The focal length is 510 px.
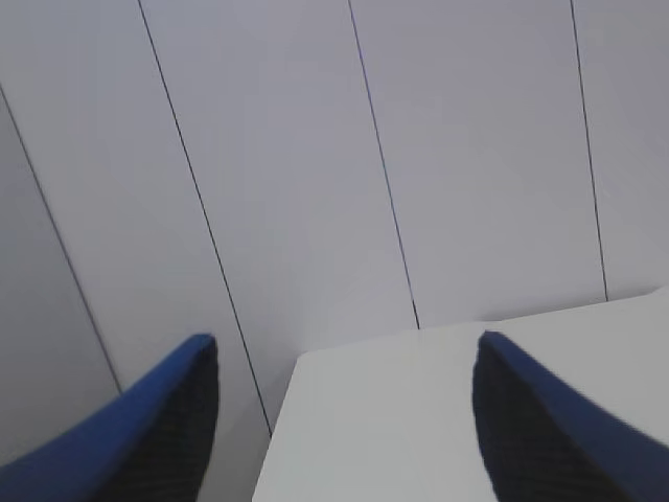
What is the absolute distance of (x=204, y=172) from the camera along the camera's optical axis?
41.17 inches

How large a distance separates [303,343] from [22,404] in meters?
0.545

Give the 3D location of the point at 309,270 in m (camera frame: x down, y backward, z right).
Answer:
(0.078, -1.093, -0.054)

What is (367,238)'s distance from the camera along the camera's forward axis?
1.066 metres

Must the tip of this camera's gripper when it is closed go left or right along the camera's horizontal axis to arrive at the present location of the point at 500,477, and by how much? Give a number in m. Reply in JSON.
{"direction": "right", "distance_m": 0.030}

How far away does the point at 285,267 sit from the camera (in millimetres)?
1094

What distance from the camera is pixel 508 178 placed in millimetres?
1019

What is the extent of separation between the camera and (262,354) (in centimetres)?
115.6

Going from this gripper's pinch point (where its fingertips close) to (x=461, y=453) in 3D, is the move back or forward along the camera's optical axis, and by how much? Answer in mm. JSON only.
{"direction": "forward", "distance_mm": 613}

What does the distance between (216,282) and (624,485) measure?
1091 millimetres

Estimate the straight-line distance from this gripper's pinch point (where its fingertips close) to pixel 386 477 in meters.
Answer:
0.683

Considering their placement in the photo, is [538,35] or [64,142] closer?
[538,35]

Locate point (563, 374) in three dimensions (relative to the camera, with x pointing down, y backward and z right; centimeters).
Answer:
(23.3, -85.4, 37.7)

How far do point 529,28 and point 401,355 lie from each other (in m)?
0.665

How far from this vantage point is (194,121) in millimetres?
1019

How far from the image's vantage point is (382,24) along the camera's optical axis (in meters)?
0.955

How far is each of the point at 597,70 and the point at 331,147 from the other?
0.512 meters

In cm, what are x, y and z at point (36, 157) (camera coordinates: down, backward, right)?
(-15.6, -105.5, -60.9)

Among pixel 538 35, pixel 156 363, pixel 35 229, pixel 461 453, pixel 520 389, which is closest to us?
pixel 520 389

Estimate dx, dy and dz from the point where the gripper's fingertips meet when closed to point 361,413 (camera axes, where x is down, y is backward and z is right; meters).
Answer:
(0.277, -0.764, 0.042)

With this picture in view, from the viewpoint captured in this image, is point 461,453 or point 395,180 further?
point 395,180

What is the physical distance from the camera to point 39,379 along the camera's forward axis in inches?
39.36

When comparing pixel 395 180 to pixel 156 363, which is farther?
pixel 156 363

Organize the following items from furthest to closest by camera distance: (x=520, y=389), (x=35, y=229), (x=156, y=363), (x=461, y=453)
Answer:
1. (x=156, y=363)
2. (x=35, y=229)
3. (x=461, y=453)
4. (x=520, y=389)

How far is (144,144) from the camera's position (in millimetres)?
1037

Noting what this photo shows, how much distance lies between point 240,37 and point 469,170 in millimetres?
510

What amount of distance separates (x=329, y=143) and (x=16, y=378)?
0.730 m
